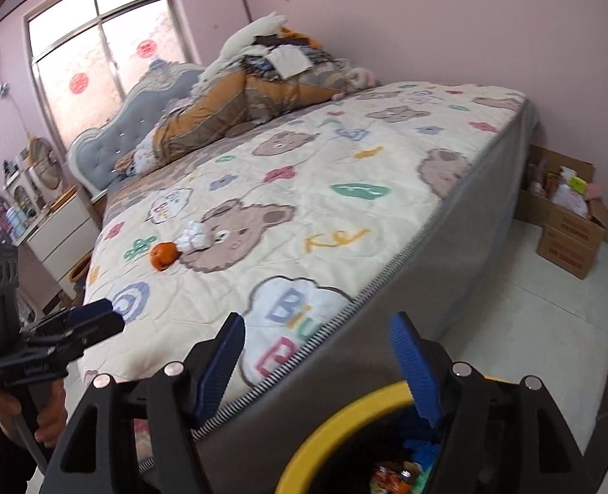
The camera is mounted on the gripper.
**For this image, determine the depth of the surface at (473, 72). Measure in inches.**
Approx. 38.7 in.

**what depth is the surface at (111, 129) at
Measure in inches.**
Approx. 60.9 in.

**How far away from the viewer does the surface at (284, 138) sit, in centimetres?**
Approx. 84.0 cm.

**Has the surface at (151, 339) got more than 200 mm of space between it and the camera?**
Yes.

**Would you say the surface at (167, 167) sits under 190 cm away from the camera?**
Yes.

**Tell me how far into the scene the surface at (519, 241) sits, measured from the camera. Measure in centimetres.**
Approx. 89.1 cm.

